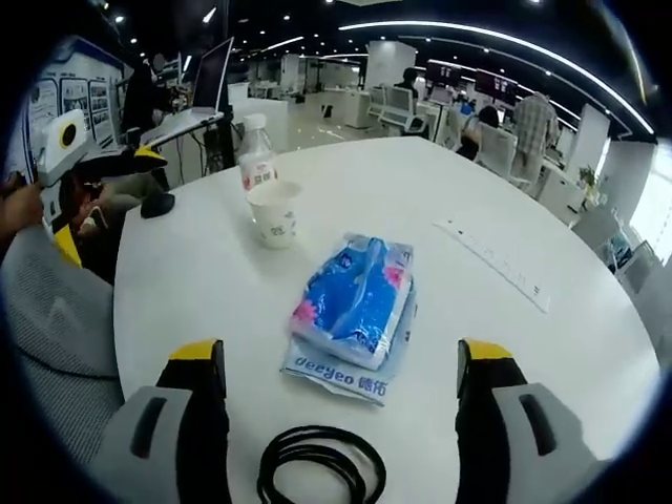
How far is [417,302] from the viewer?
10.60 inches

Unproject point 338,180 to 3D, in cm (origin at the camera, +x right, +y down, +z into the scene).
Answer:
(-0.4, -15.7, 49.4)

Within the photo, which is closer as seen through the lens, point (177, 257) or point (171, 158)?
point (177, 257)

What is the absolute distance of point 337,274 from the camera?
0.27 meters

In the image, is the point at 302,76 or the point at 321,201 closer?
the point at 321,201

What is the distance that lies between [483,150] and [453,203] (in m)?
1.73

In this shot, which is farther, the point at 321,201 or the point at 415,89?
the point at 415,89

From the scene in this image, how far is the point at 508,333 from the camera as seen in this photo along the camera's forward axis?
0.760ft

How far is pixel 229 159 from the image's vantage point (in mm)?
745

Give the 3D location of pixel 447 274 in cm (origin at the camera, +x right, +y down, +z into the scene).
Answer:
(16.3, 4.0, 30.8)

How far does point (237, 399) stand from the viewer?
16.4cm

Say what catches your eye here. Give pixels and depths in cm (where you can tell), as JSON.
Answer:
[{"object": "coiled black cable", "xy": [320, 478]}, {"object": "water bottle", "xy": [252, 155]}, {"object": "paper cup", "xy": [275, 213], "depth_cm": 27.0}]

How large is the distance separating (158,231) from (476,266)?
591mm

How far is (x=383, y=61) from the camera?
3.91 m

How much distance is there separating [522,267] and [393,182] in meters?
0.35

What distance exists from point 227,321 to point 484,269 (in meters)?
0.39

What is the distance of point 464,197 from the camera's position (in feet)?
1.64

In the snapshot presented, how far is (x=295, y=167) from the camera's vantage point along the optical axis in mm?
536
